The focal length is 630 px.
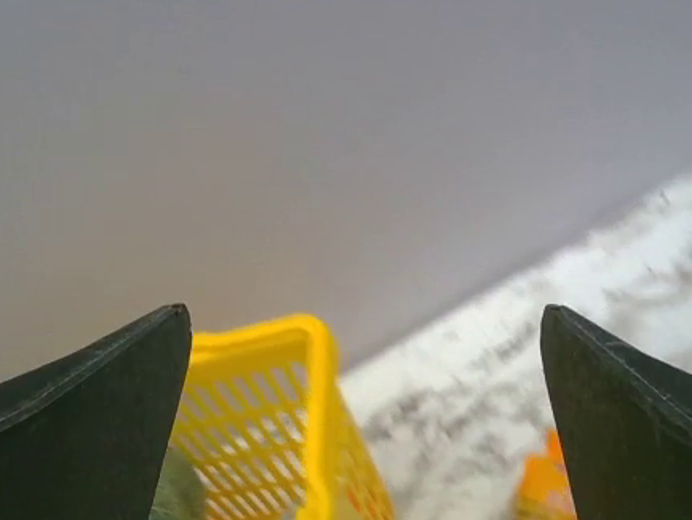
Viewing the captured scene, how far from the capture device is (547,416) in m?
0.578

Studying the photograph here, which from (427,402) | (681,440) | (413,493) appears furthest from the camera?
(427,402)

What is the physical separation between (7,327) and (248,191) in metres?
0.227

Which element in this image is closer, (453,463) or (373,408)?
(453,463)

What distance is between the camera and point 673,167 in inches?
27.63

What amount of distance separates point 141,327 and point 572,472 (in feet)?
0.301

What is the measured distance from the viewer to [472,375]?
643 mm

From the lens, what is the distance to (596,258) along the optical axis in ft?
2.223

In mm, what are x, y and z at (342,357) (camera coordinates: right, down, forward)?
(-2, 107, 695)

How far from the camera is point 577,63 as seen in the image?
56.9cm

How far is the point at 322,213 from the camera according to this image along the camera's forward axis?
573mm

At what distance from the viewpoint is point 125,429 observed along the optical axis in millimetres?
118

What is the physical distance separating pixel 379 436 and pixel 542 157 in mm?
328

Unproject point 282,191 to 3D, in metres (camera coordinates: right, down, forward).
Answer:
(-0.054, -0.059, 0.545)

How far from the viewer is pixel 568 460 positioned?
12.8cm

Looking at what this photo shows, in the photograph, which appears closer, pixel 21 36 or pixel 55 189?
pixel 21 36
